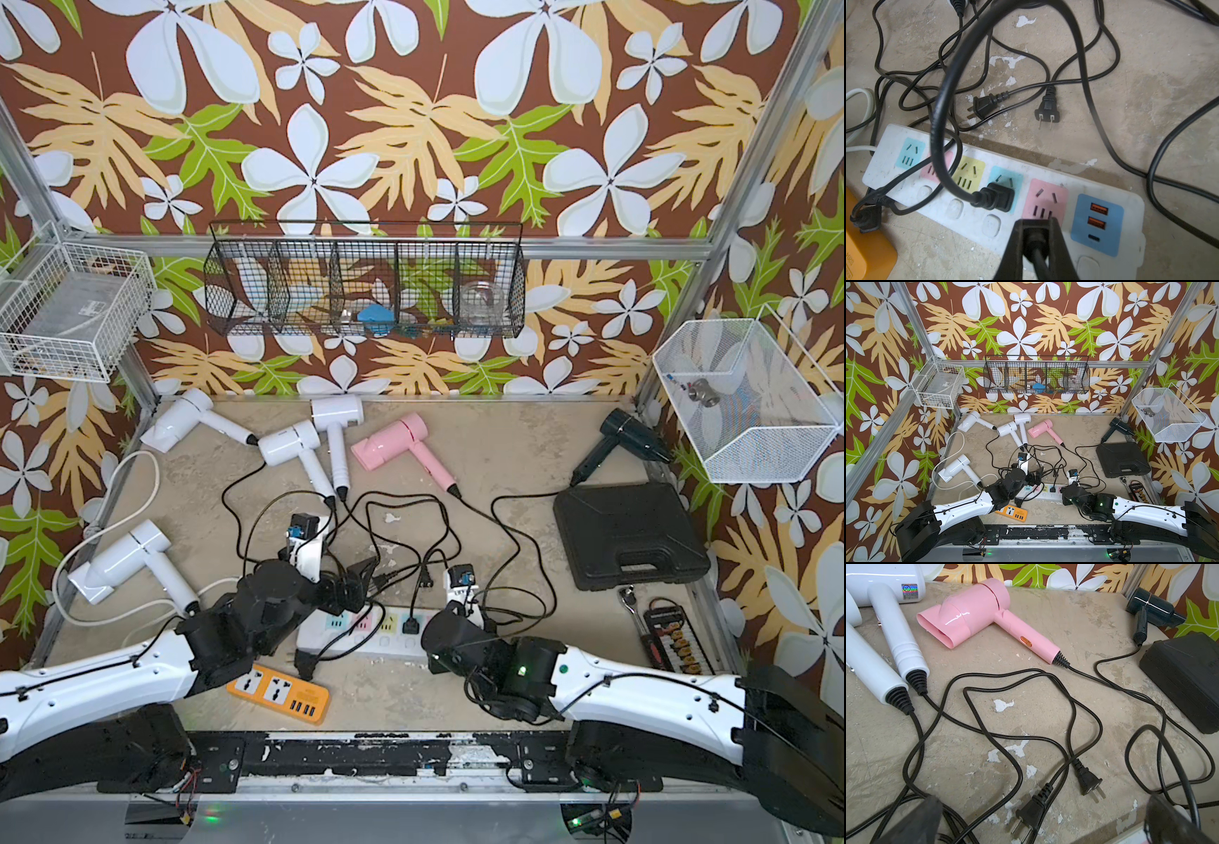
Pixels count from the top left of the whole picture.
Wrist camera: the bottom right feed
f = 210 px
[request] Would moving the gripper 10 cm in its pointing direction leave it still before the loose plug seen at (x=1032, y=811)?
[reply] No.
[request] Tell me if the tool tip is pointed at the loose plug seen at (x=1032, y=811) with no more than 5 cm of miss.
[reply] No.
